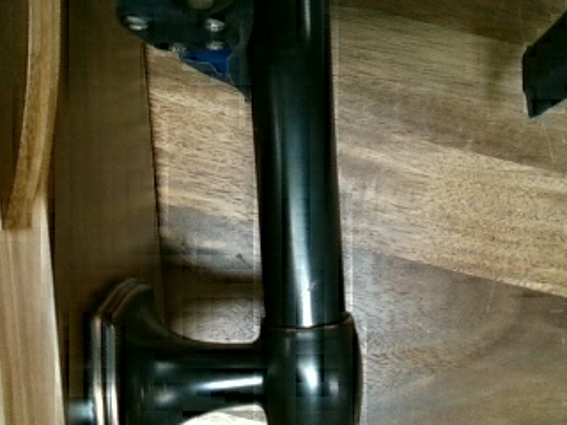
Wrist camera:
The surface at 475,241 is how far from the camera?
Approx. 20.8 cm.
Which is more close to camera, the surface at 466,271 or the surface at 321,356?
The surface at 321,356.
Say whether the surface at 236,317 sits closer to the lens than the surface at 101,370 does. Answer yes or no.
No.
